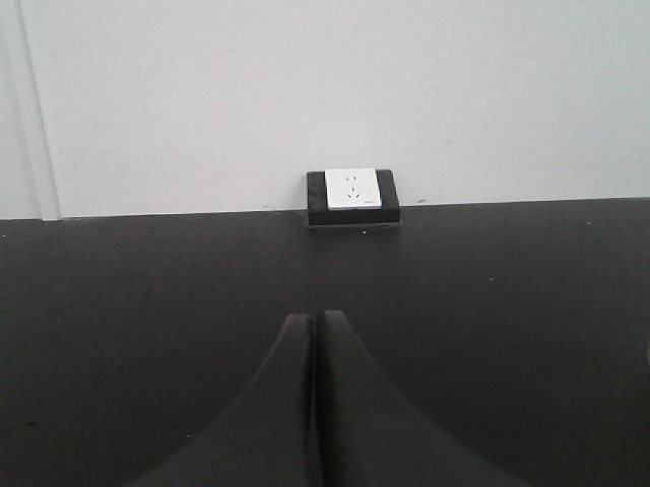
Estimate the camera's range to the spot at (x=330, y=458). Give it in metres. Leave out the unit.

0.088

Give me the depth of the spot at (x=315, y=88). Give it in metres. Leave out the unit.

0.817

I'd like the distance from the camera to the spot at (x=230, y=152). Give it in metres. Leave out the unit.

0.845

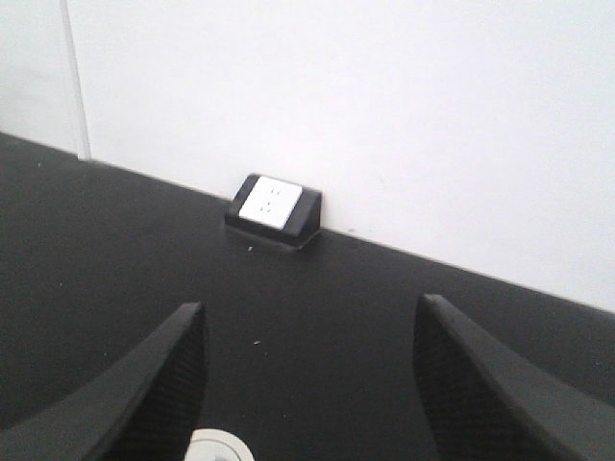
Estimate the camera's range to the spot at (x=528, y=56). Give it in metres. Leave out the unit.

0.595

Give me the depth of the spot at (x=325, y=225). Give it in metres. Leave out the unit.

0.842

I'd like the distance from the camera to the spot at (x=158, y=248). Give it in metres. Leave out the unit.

0.755

